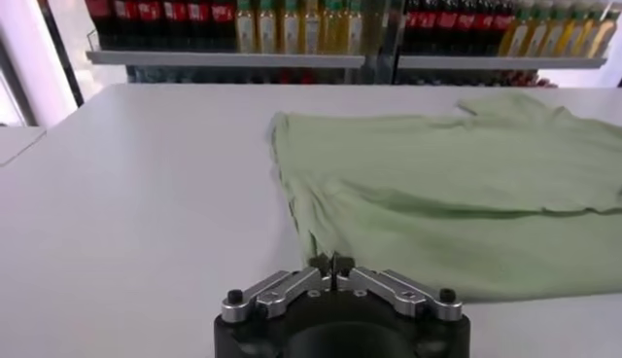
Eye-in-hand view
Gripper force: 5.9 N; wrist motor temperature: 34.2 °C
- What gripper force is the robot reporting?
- 5.9 N
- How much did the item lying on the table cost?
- Can't tell from the photo.
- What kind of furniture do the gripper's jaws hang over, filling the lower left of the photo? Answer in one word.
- Table
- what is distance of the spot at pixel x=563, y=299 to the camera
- 0.250 meters.
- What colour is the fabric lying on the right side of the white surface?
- The fabric is light green.
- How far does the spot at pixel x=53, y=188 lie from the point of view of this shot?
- 0.316 meters.
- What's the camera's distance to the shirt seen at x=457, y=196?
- 0.350 meters.
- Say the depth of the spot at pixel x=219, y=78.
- 1.259 meters.
